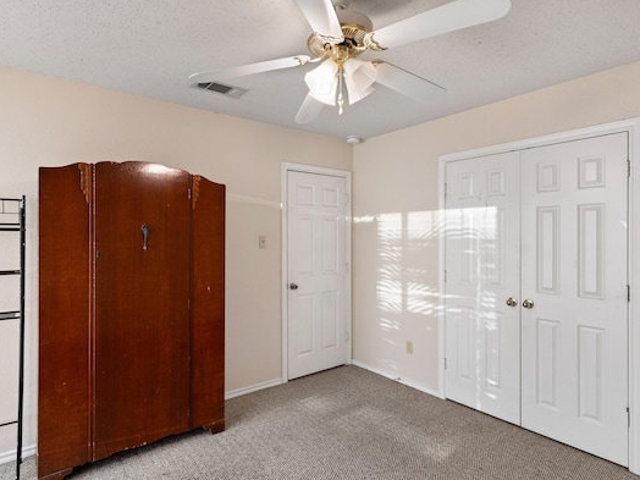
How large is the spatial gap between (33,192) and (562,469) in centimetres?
363

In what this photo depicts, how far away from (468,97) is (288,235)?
187 cm

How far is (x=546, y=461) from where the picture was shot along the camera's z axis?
2412 mm

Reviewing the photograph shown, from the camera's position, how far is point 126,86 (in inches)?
106

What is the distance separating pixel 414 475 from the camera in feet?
7.41

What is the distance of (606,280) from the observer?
2461 mm

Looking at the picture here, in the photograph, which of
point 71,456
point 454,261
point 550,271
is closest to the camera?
point 71,456

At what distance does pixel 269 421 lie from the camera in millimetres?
2901

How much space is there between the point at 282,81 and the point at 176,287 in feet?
4.93

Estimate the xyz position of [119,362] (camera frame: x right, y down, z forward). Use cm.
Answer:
(-119, 72, 233)

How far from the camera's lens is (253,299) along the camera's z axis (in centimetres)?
347

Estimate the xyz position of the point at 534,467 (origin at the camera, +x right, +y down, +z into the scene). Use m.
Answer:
(1.28, 1.35, 2.35)

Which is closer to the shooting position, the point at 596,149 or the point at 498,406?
the point at 596,149

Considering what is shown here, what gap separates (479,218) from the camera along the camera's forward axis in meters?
3.12

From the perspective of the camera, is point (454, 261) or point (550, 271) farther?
point (454, 261)

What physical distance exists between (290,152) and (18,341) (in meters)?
2.51

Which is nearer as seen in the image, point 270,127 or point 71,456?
point 71,456

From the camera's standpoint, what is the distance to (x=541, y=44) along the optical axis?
2.11 m

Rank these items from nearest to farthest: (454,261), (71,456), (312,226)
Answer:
(71,456) < (454,261) < (312,226)

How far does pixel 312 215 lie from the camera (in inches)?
153

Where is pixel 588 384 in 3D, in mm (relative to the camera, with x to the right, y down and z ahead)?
(1712, 921, 2528)

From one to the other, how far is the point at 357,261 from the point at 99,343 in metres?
2.56

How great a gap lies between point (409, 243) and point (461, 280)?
0.61 m
